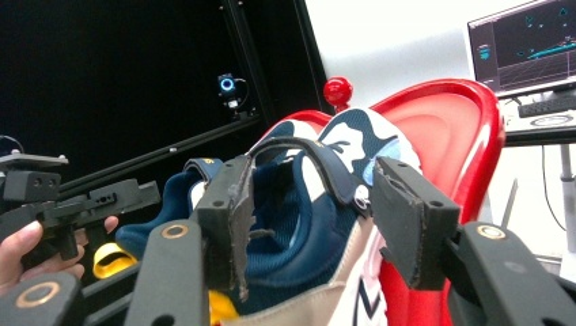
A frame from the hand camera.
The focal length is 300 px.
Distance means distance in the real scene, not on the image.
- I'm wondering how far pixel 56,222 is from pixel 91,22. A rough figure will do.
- 1114 mm
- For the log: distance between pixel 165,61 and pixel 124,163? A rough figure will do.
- 457 mm
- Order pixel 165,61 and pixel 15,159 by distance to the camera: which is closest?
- pixel 15,159
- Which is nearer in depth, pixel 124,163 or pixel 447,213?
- pixel 447,213
